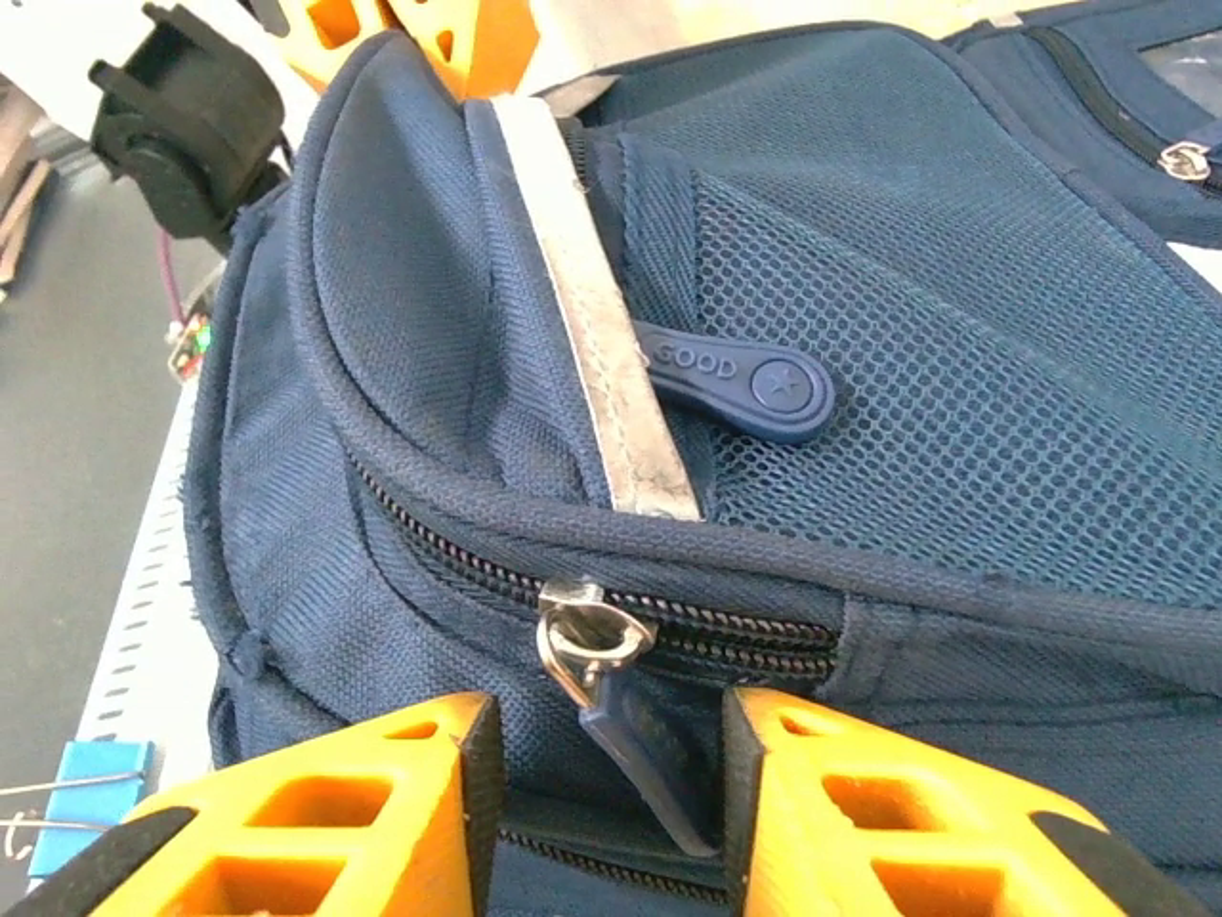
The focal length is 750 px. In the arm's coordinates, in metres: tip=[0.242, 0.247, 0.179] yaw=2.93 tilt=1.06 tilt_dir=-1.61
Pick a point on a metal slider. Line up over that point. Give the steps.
Metal slider: pixel (583, 631)
Where the gripper would land: (612, 725)
Gap right in the image ≈ 0.000 m
Gap up in the image ≈ 0.007 m
Image right, in the arm's axes = (cos(yaw), sin(yaw)) = (cos(2.93), sin(2.93)) = (-0.978, 0.210)
Image up, in the arm's axes = (-sin(yaw), cos(yaw)) = (-0.210, -0.978)
Move = gap right · image right + gap up · image up = 0.000 · (-0.978, 0.210) + 0.007 · (-0.210, -0.978) = (-0.001, -0.007) m
New position = tip + move = (0.242, 0.247) + (-0.001, -0.007) = (0.241, 0.240) m
Length of the move = √((-0.001)² + (-0.007)²) = 0.007 m
Lined up before moving (within 0.02 m)? 0.007 < 0.02, so yes
